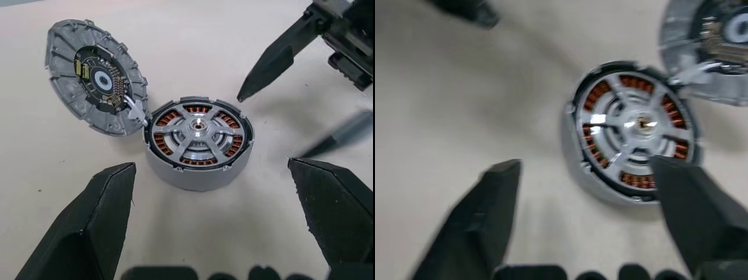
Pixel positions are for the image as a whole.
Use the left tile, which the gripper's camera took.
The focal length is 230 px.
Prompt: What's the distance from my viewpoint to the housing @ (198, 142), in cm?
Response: Around 18 cm.

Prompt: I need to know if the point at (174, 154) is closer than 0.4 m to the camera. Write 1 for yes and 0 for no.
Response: 1

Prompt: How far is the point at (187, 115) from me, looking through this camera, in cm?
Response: The camera is 19 cm from the point at (187, 115).

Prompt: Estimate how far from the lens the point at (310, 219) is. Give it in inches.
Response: That's 4 in.

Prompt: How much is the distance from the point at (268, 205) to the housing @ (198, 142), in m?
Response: Around 0.07 m, point to point.

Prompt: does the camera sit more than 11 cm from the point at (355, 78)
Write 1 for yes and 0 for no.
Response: 1

